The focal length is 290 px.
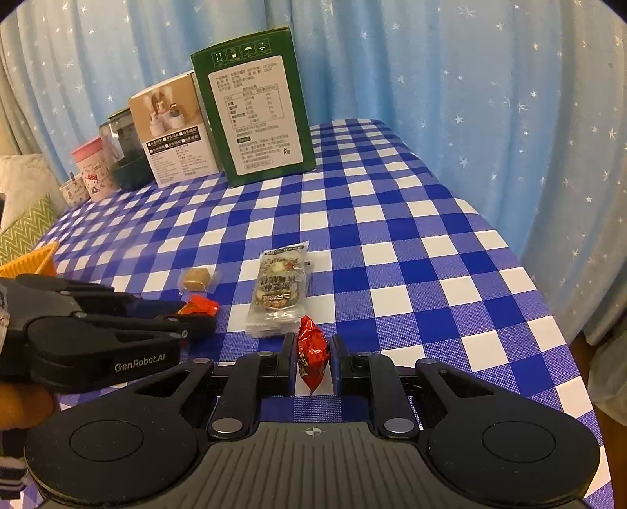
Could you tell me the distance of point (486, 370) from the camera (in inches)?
6.06

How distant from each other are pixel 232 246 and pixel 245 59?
0.753ft

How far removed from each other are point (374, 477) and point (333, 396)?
0.129 meters

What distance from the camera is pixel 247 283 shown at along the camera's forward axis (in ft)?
0.818

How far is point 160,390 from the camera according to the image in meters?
0.073

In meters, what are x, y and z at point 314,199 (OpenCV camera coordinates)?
(0.002, -0.081, 0.326)

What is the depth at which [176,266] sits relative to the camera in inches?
11.17

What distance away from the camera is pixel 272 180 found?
1.266ft

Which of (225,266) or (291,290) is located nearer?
(291,290)

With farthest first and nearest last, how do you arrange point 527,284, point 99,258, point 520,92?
1. point 520,92
2. point 99,258
3. point 527,284

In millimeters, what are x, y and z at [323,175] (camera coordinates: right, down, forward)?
(14, -125, 370)

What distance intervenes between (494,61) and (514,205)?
405 millimetres

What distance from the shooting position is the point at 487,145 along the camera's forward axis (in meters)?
0.563

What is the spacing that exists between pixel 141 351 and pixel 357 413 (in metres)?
0.122

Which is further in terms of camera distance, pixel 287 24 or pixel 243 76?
pixel 287 24

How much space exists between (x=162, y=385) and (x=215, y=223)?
0.278 meters

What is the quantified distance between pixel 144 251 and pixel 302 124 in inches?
9.98

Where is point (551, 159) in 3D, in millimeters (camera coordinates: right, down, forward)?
(626, -293, 538)

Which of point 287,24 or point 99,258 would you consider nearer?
point 99,258

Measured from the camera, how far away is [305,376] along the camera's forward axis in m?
0.128

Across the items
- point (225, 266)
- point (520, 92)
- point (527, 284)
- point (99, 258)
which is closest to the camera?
point (527, 284)

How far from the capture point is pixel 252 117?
33.1 centimetres

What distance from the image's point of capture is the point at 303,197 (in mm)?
334
